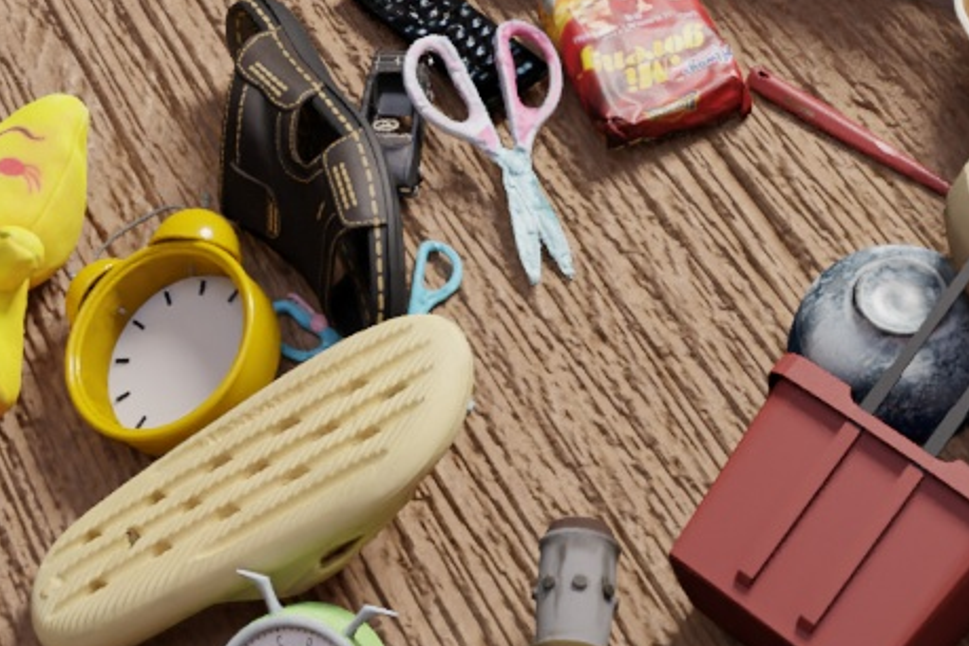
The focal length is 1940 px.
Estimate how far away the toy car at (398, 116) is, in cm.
113.1
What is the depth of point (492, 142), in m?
1.099
